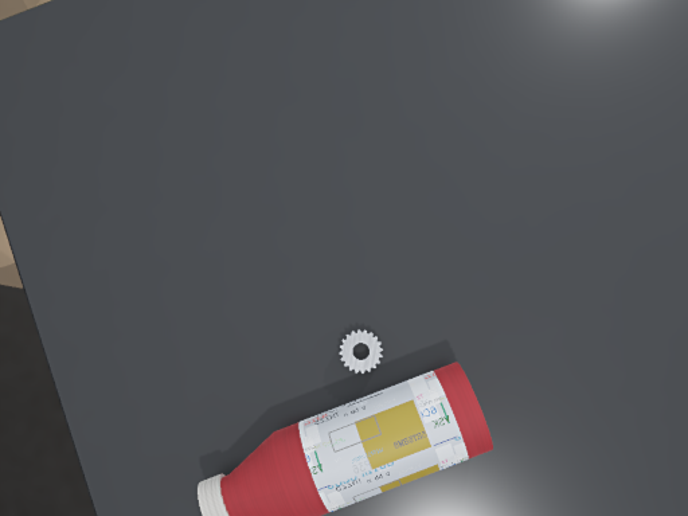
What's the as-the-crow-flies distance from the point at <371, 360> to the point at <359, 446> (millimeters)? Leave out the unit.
62
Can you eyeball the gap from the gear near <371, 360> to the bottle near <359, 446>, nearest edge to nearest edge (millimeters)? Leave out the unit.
15
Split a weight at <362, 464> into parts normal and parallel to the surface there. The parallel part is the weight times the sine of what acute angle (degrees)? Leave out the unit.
11
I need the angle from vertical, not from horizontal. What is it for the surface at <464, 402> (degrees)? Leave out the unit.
76
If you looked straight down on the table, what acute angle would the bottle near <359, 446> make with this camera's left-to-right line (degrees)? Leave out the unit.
21
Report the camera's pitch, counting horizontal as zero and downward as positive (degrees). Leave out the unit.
82
